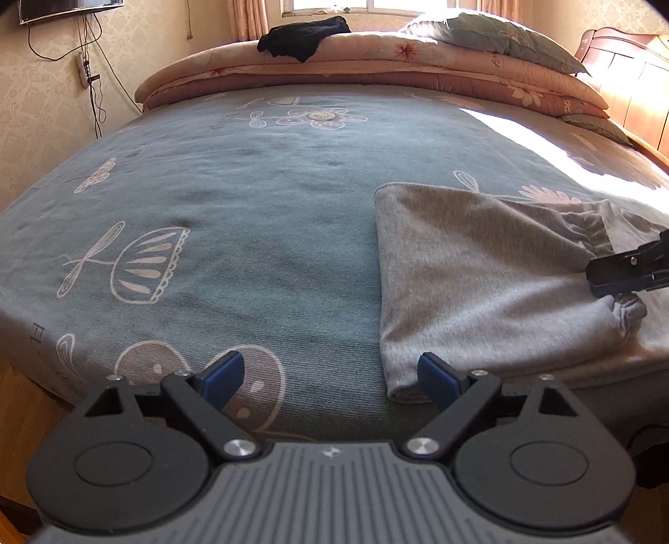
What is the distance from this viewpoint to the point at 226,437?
6.1cm

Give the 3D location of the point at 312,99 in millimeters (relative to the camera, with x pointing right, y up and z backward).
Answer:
(-49, 462, -692)

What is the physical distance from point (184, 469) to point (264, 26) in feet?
9.115

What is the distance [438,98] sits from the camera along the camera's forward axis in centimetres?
75.1

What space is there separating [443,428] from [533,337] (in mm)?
159

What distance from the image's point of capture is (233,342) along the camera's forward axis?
0.661 feet

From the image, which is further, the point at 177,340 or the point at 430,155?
the point at 430,155

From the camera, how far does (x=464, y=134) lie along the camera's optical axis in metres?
0.510

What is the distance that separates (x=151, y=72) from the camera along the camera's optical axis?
145.8 centimetres

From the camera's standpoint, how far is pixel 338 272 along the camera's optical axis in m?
0.242

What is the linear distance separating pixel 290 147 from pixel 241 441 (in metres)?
0.448

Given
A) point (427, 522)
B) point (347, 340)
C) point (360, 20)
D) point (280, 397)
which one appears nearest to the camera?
point (427, 522)

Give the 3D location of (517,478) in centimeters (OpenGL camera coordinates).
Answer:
(3.7, -3.9, -4.4)

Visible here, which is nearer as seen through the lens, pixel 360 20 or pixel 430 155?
pixel 430 155

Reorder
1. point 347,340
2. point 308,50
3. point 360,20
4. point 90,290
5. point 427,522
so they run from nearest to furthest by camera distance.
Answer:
point 427,522 → point 347,340 → point 90,290 → point 308,50 → point 360,20

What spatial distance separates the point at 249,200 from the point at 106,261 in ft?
0.568

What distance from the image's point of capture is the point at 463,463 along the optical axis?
0.170ft

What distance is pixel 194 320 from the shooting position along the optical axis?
0.706 feet

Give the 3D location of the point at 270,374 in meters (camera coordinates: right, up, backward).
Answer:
(-0.038, -0.057, -0.183)

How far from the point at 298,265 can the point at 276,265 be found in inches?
0.71

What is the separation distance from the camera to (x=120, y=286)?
0.792 ft
